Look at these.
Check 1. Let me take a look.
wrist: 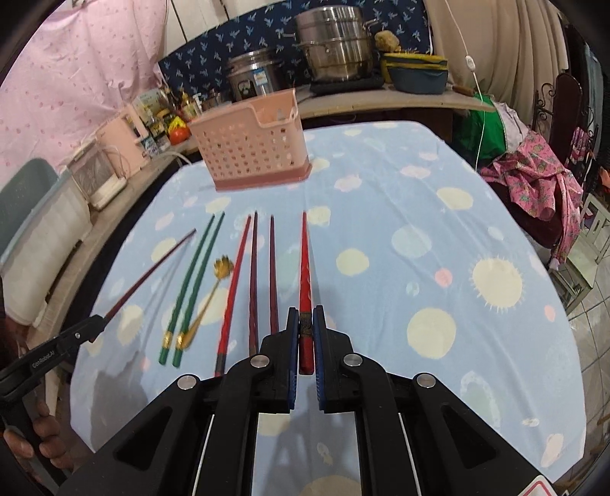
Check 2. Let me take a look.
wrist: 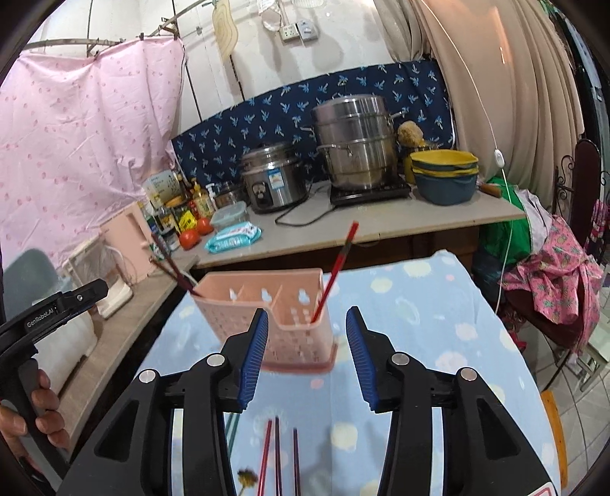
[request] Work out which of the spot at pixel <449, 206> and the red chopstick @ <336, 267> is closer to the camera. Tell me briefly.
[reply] The red chopstick @ <336, 267>.
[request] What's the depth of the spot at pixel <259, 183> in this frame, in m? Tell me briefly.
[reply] It's roughly 0.861 m from the lens.
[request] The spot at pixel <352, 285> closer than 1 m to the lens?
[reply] Yes.
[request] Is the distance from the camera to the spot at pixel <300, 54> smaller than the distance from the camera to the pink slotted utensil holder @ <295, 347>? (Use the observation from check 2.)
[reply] No.
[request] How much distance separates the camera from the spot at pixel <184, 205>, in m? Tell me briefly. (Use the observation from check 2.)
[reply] Depth: 1.001 m.
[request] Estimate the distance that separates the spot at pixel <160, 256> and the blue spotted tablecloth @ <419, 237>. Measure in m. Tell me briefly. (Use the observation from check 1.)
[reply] About 0.372 m apart.
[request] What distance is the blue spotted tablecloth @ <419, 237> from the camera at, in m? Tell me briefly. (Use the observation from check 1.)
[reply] 0.242 m from the camera.
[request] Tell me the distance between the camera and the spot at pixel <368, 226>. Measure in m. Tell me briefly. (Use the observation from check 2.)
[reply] About 0.635 m from the camera.
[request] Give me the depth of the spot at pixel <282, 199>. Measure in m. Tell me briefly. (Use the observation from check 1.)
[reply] Estimated at 0.345 m.
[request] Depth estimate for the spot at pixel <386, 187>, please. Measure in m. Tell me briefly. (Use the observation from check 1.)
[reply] That's 0.311 m.
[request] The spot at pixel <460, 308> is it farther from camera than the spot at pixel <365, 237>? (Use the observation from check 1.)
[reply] No.
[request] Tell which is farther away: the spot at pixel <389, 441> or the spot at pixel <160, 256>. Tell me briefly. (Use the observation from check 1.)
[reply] The spot at pixel <160, 256> sits farther back.
